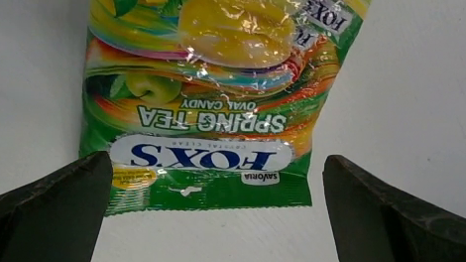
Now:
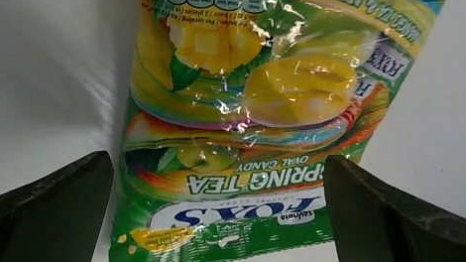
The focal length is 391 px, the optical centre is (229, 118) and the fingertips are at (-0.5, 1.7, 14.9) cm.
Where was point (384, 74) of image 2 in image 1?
[325, 26]
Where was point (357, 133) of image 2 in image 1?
[306, 87]
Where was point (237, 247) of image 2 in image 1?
[199, 198]
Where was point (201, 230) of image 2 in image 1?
[164, 176]
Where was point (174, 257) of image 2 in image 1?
[137, 197]
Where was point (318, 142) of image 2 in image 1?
[264, 89]
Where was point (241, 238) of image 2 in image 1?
[204, 190]
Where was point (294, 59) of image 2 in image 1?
out of view
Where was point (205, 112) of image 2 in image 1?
[146, 40]
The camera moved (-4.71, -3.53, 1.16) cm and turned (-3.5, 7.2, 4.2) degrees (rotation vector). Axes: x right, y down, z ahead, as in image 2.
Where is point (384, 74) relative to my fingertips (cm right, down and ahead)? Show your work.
Same point in image 1: (325, 26)
Lens distortion: small
With the camera's turn undone = (325, 26) rotated by (3.5, -7.2, -4.2) degrees = (268, -2)
Shift in x = 268 - 384 = -116 px
Pixels from centre = 268 - 229 = 39 px
Depth = (focal length · move right - pixels from centre · move ahead) / shift = (391 · (-4.71) - 39 · 1.16) / (-116) = (-1841.61 - 45.24) / (-116) = -1886.85 / (-116) = 16.3 cm
Right of the camera = (x - centre x) · depth / focal length = (384 - 229) · 16.3 / 391 = 6.5 cm
Down from the camera = (y - centre y) · depth / focal length = (74 - 118) · 16.3 / 391 = -1.8 cm
From the fingertips = (right, down, depth) - fingertips = (6.5, -1.8, 16.3) - (-0.5, 1.7, 14.9) = (7.0, -3.5, 1.4) cm
Between the fingers? no
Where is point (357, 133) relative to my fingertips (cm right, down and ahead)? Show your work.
Same point in image 1: (306, 87)
Lens distortion: small
With the camera's turn undone = (306, 87) rotated by (3.5, -7.2, -4.2) degrees = (253, 60)
Shift in x = 253 - 357 = -104 px
Pixels from centre = 253 - 229 = 24 px
Depth = (focal length · move right - pixels from centre · move ahead) / shift = (391 · (-4.71) - 24 · 1.16) / (-104) = (-1841.61 - 27.84) / (-104) = -1869.45 / (-104) = 18.0 cm
Right of the camera = (x - centre x) · depth / focal length = (357 - 229) · 18.0 / 391 = 5.9 cm
Down from the camera = (y - centre y) · depth / focal length = (133 - 118) · 18.0 / 391 = 0.7 cm
From the fingertips = (right, down, depth) - fingertips = (5.9, 0.7, 18.0) - (-0.5, 1.7, 14.9) = (6.4, -1.0, 3.1) cm
Between the fingers? no
